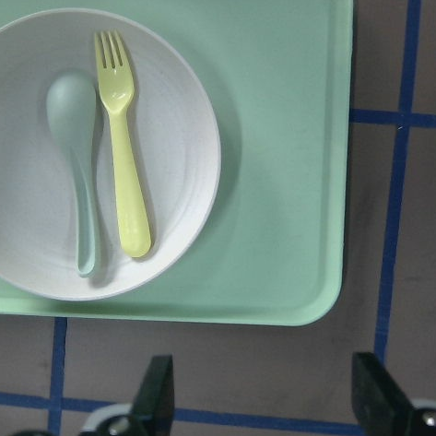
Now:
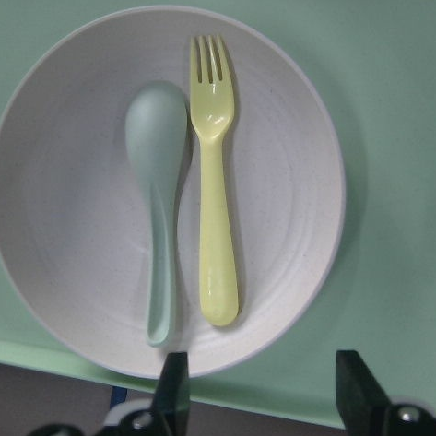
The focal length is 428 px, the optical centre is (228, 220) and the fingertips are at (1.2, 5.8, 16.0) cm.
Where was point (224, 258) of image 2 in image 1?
[136, 203]
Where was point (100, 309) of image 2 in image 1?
[38, 256]
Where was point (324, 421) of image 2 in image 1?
[226, 320]
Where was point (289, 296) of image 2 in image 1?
[188, 228]
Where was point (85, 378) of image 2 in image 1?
[32, 313]
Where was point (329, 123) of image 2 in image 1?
[205, 95]
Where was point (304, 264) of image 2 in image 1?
[198, 202]
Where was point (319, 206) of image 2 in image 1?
[205, 158]
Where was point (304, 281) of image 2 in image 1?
[198, 215]
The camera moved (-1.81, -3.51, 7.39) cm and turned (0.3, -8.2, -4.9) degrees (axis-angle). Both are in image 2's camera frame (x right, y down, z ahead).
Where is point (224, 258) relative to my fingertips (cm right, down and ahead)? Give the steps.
Same point in image 1: (136, 203)
Lens distortion: small
Corrected for the turn = (136, 203) rotated by (-0.3, 8.2, 4.9) degrees = (200, 201)
Shift in y = 201 − 258 = -57 px
Pixels from centre = 201 − 220 = -19 px
Depth = (focal length × move down − pixels from centre × move ahead) / shift = (428 × (-3.51) − (-19) × 7.39) / (-57) = (-1502.28 − (-140.41)) / (-57) = -1361.87 / (-57) = 23.9 cm
Right of the camera = (x − centre x) × depth / focal length = (224 − 228) × 23.9 / 428 = -0.2 cm
Down from the camera = (y − centre y) × depth / focal length = (258 − 220) × 23.9 / 428 = 2.1 cm
Offset = (right, down, depth) − fingertips = (-0.2, 2.1, 23.9) − (1.2, 5.8, 16.0) = (-1.4, -3.7, 7.9) cm
Would the fingertips close on that exact spot? no
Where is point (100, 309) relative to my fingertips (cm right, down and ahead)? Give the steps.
Same point in image 1: (38, 256)
Lens distortion: small
Corrected for the turn = (38, 256) rotated by (-0.3, 8.2, 4.9) degrees = (105, 243)
Shift in y = 243 − 309 = -66 px
Pixels from centre = 243 − 220 = 23 px
Depth = (focal length × move down − pixels from centre × move ahead) / shift = (428 × (-3.51) − 23 × 7.39) / (-66) = (-1502.28 − 169.97) / (-66) = -1672.25 / (-66) = 25.3 cm
Right of the camera = (x − centre x) × depth / focal length = (100 − 228) × 25.3 / 428 = -7.6 cm
Down from the camera = (y − centre y) × depth / focal length = (309 − 220) × 25.3 / 428 = 5.3 cm
Offset = (right, down, depth) − fingertips = (-7.6, 5.3, 25.3) − (1.2, 5.8, 16.0) = (-8.8, -0.5, 9.3) cm
Would the fingertips close on that exact spot? no
